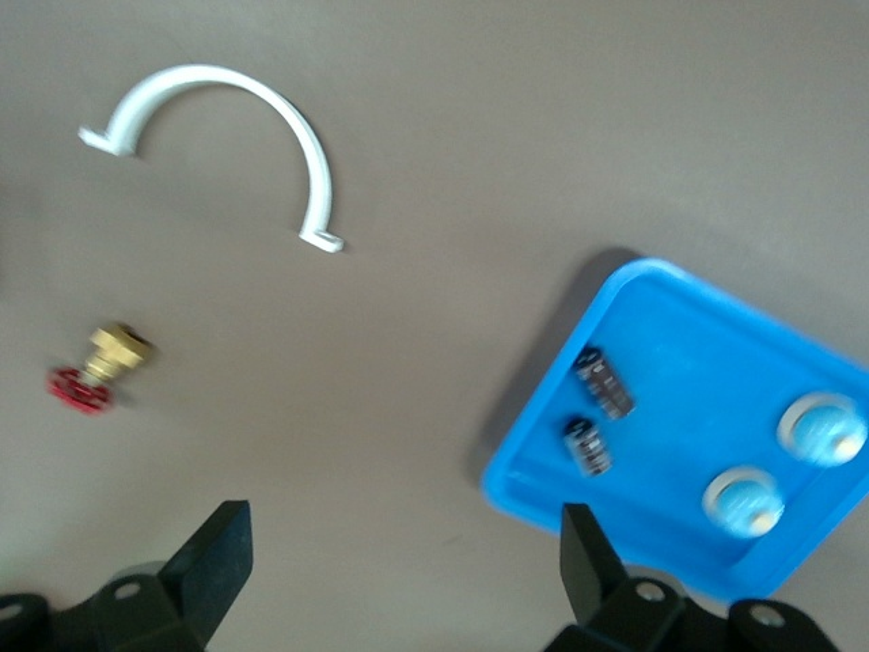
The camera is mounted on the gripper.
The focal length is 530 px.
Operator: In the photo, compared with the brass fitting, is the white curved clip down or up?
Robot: up
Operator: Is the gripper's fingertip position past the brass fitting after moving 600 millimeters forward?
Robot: yep
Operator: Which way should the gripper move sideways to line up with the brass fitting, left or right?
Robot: left
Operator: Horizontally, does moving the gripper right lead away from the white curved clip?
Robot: yep
